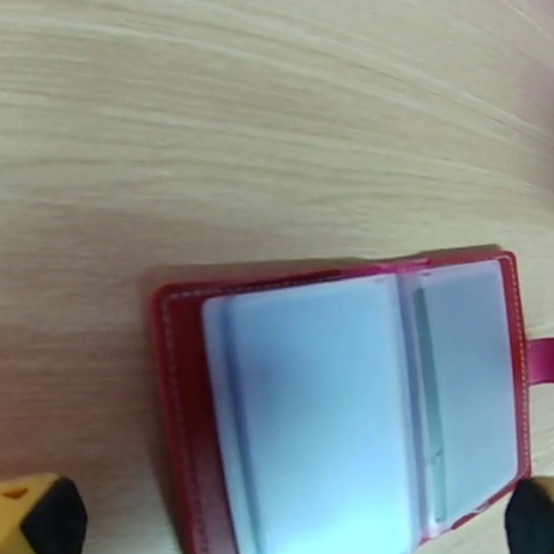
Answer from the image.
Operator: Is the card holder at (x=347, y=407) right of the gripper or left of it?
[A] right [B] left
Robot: [A] right
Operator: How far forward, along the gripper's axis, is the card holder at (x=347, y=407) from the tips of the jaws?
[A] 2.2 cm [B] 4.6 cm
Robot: [B] 4.6 cm
